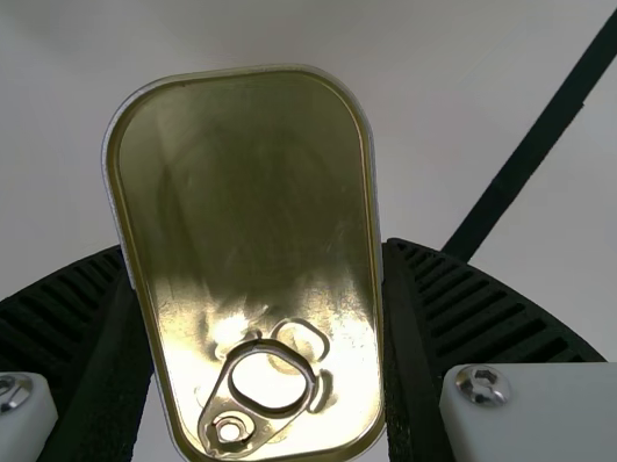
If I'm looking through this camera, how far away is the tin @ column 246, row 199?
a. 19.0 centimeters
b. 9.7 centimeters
b
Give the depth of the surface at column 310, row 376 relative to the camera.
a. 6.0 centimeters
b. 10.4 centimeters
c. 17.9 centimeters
b
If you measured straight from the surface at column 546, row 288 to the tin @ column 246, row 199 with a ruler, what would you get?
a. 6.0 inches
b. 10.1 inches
b
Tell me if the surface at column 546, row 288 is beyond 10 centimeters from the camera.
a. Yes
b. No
a
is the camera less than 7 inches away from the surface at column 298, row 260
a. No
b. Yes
b
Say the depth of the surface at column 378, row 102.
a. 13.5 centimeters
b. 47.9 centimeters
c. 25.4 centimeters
c
